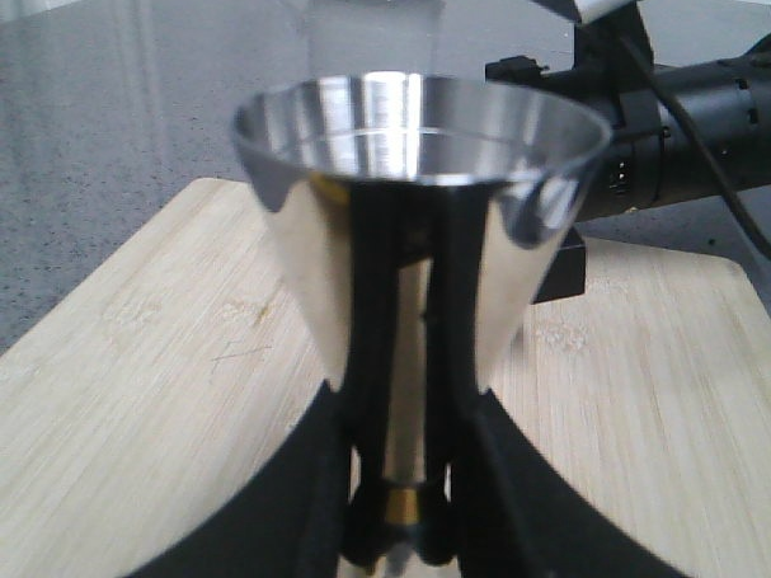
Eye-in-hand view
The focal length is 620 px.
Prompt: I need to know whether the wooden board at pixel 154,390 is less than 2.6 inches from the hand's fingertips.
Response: No.

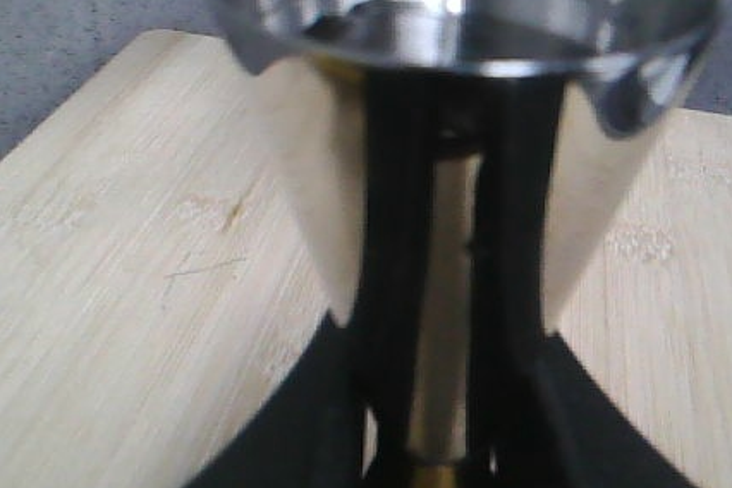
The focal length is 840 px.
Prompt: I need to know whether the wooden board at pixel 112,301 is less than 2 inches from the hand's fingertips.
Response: No.

